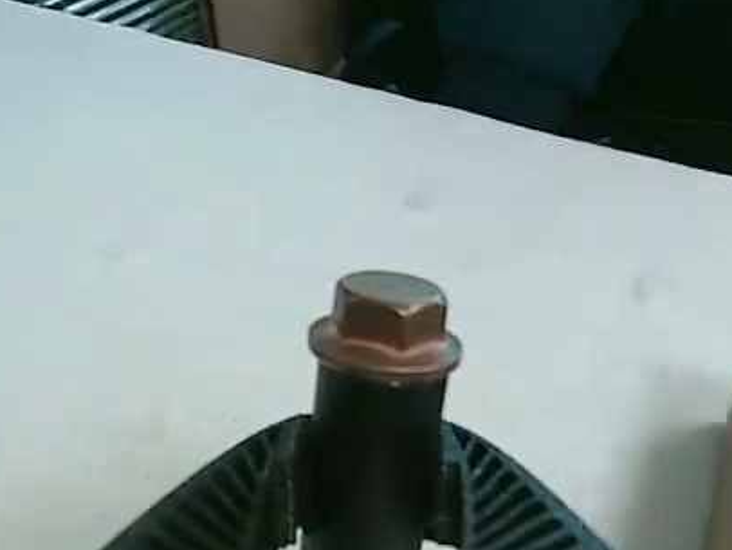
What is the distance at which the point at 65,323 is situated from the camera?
317 mm

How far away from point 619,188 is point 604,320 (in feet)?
0.369

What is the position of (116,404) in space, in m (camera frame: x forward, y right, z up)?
(0.283, -0.086, -0.045)

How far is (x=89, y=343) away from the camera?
30.8 centimetres

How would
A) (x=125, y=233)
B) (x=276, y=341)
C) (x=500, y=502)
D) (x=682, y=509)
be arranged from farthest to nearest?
(x=125, y=233)
(x=276, y=341)
(x=682, y=509)
(x=500, y=502)

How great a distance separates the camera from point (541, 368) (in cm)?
30.5

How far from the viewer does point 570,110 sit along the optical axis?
475mm

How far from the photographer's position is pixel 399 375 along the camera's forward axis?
11.3 centimetres

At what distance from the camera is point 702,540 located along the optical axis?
0.809 ft

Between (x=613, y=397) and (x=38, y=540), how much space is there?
19.7 centimetres

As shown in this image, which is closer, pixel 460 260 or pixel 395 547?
pixel 395 547

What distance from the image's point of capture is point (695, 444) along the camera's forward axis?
10.91 inches

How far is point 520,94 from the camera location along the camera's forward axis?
18.55 inches

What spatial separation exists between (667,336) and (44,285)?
0.253 metres

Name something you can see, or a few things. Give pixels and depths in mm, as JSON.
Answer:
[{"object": "bolt", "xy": [384, 327], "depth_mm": 115}, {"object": "sleeve", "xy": [372, 496], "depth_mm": 121}]

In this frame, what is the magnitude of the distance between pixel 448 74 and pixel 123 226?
0.725ft

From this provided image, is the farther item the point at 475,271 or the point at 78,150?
the point at 78,150

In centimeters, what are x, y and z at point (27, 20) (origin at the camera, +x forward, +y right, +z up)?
(56.4, -22.6, 17.0)
